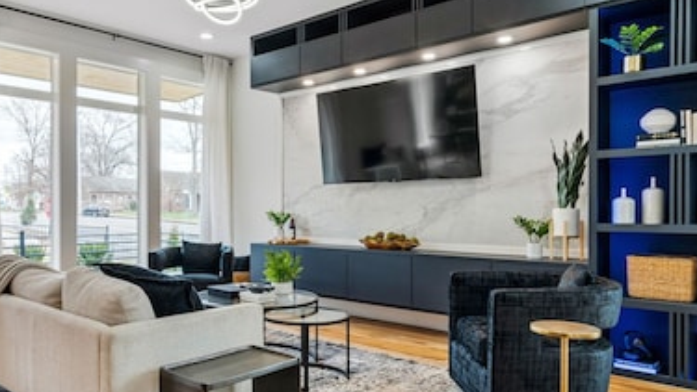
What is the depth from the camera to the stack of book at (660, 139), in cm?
380.7
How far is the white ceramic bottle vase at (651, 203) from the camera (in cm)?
383.2
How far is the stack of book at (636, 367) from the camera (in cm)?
387.9
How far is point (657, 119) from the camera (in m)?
3.830
